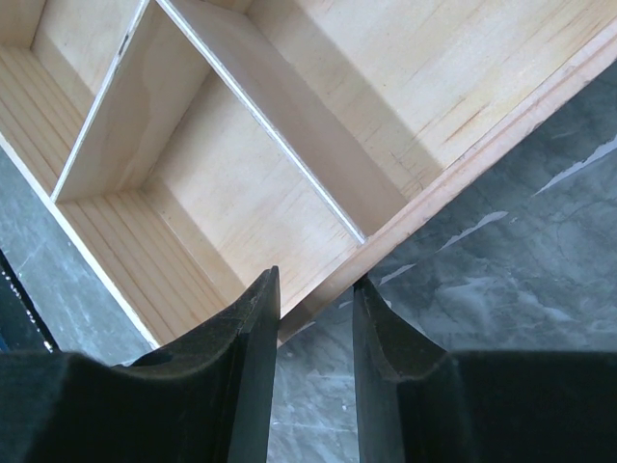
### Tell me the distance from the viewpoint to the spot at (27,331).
Approximately 33.9 cm.

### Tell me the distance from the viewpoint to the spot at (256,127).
Approximately 18.1 cm.

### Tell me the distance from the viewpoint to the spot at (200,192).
Approximately 20.5 cm.

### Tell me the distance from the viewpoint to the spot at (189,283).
Approximately 20.2 cm.

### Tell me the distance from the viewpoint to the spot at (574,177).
Approximately 13.1 cm.

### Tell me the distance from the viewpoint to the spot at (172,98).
Approximately 18.5 cm.

